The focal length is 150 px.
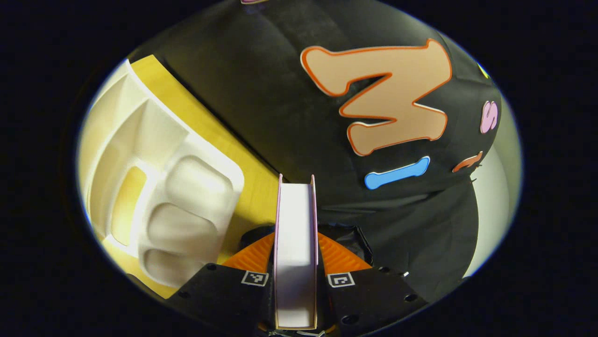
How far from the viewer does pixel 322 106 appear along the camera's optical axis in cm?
28.1

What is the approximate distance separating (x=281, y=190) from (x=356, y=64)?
24.6 cm

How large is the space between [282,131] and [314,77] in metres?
0.189

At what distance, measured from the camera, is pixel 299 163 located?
49.4 cm

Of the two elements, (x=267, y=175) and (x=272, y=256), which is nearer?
(x=272, y=256)

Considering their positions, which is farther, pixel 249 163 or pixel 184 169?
pixel 249 163

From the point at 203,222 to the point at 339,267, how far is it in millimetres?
164

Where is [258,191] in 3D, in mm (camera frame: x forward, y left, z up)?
(487, 139, -77)

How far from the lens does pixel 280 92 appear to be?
0.266 m

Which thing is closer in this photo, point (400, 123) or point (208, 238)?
point (208, 238)

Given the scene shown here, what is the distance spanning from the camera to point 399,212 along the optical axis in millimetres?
709

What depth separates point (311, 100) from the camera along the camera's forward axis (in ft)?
0.893

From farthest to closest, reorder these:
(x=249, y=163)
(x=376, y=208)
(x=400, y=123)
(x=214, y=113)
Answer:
1. (x=376, y=208)
2. (x=249, y=163)
3. (x=214, y=113)
4. (x=400, y=123)

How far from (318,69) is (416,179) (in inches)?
24.05

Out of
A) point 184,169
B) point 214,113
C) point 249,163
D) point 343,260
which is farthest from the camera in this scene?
point 249,163

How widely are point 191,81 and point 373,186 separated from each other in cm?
75.8

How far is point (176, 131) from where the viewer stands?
135mm

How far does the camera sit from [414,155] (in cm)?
38.2

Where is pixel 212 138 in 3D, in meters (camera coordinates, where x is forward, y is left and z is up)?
(0.367, 0.249, 0.106)

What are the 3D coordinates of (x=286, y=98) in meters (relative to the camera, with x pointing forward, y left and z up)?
(0.277, 0.028, 0.174)

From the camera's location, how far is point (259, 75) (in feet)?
0.767

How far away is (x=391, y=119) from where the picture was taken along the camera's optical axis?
273mm

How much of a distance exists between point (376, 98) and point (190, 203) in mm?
353
